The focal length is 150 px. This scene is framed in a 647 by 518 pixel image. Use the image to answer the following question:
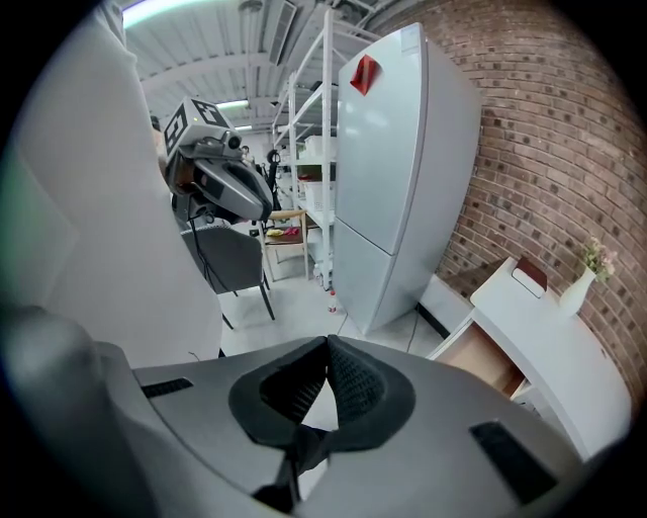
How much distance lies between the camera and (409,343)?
101.9 centimetres

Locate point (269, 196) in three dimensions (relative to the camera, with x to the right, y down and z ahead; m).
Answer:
(-0.071, -0.080, 0.188)

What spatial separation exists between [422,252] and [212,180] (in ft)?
3.007

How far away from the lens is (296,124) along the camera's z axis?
141.9 cm

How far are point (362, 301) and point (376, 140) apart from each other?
907mm

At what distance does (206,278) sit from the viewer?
0.686m

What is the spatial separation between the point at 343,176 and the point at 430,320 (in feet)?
4.410

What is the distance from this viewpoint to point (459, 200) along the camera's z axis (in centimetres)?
68.5

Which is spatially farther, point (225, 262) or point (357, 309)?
point (357, 309)

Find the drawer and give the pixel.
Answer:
(485, 360)

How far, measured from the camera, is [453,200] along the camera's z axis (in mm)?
656

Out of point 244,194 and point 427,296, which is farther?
point 427,296

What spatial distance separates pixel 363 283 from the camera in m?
0.919

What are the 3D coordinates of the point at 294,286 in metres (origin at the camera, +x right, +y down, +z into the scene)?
(-0.288, 0.293, 1.505)

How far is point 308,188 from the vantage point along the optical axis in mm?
1342

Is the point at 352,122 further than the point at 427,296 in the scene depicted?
No

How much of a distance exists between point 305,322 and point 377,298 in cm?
64.4

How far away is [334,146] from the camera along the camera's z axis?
88.5 centimetres
